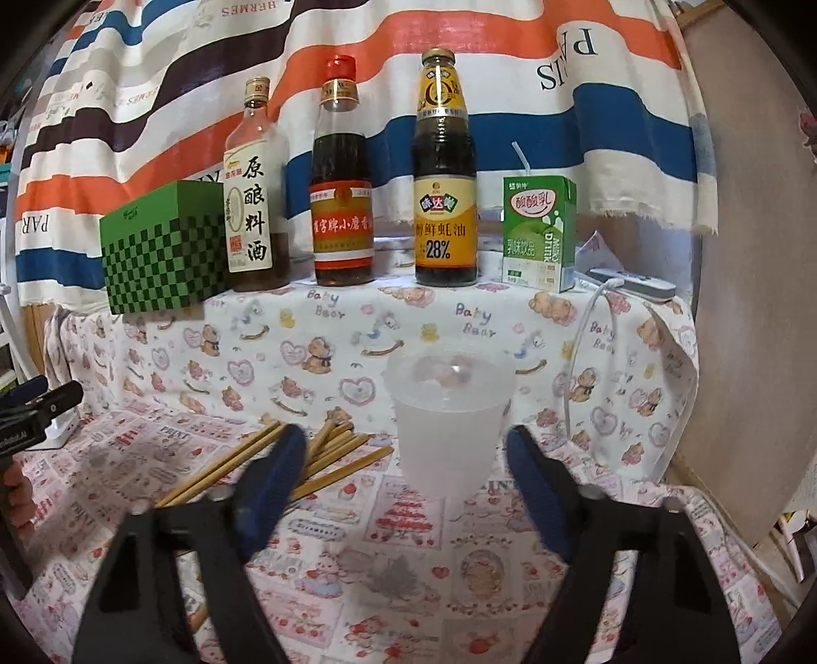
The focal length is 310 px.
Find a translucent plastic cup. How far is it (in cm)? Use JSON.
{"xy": [450, 408], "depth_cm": 18.7}
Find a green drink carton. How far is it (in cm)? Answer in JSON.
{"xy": [539, 230], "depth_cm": 25.3}
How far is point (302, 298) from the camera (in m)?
0.272
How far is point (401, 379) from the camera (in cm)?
21.1
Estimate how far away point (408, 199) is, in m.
0.287
